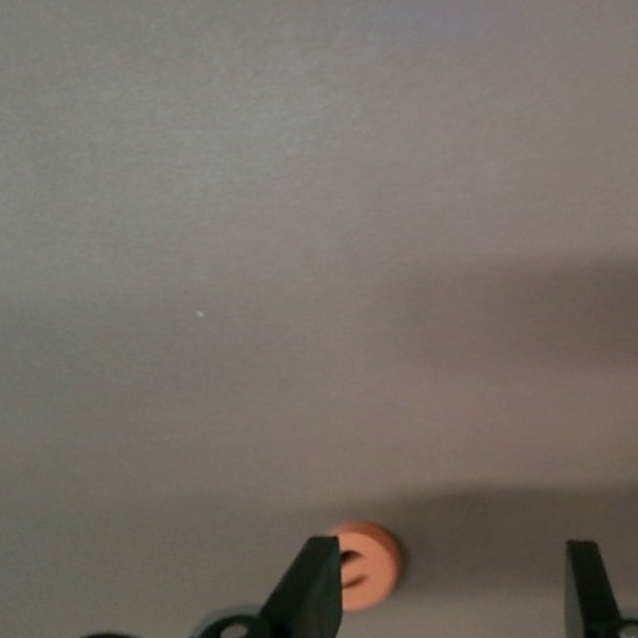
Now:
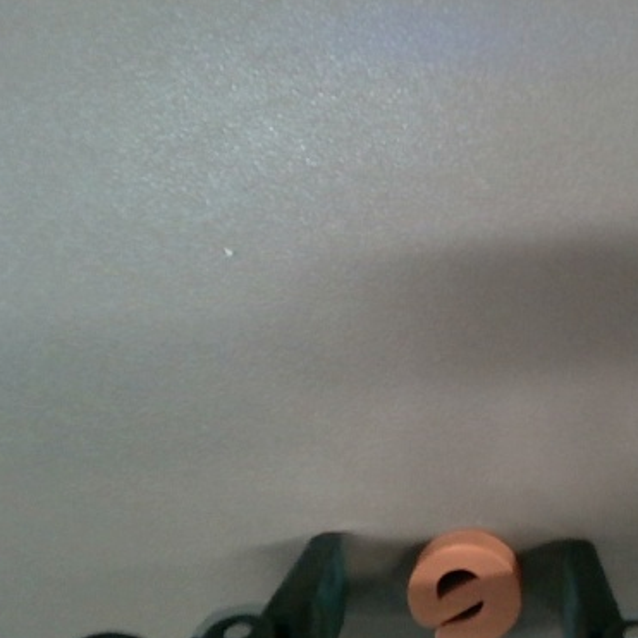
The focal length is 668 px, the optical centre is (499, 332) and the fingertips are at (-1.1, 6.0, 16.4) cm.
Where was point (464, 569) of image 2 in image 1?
[355, 549]
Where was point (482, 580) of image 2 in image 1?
[367, 559]
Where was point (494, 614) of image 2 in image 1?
[373, 585]
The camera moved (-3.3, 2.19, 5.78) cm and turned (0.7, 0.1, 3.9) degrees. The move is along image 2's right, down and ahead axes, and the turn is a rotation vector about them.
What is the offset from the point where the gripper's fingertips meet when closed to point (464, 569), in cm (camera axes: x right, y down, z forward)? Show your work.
Same point in image 1: (355, 549)
Lens distortion: small
With the camera's turn undone = (355, 549) rotated by (-0.7, -0.1, -3.9) degrees = (369, 568)
Parallax in x = 369 − 464 = -95 px
Pixels from centre = 369 − 499 = -130 px
Depth = (focal length × move right − pixels from centre × move ahead) / parallax = (668 × (-3.3) − (-130) × 5.78) / (-95) = (-2204.4 − (-751.4)) / (-95) = -1453 / (-95) = 15.3 cm
Right of the camera = (x − centre x) × depth / focal length = (464 − 499) × 15.3 / 668 = -0.8 cm
Down from the camera = (y − centre y) × depth / focal length = (569 − 332) × 15.3 / 668 = 5.4 cm
From the fingertips = (right, down, depth) − fingertips = (-0.8, 5.4, 15.3) − (-1.1, 6.0, 16.4) = (0.3, -0.6, -1.1) cm
Between the fingers? yes
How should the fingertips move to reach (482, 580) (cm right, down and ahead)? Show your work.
Same point in image 1: (367, 559)
Lens distortion: small
With the camera's turn undone = (367, 559) rotated by (-0.7, -0.1, -3.9) degrees = (381, 577)
Parallax in x = 381 − 482 = -101 px
Pixels from centre = 381 − 499 = -118 px
Depth = (focal length × move right − pixels from centre × move ahead) / parallax = (668 × (-3.3) − (-118) × 5.78) / (-101) = (-2204.4 − (-682.04)) / (-101) = -1522.36 / (-101) = 15.1 cm
Right of the camera = (x − centre x) × depth / focal length = (482 − 499) × 15.1 / 668 = -0.4 cm
Down from the camera = (y − centre y) × depth / focal length = (580 − 332) × 15.1 / 668 = 5.6 cm
From the fingertips = (right, down, depth) − fingertips = (-0.4, 5.6, 15.1) − (-1.1, 6.0, 16.4) = (0.7, -0.4, -1.3) cm
Between the fingers? yes
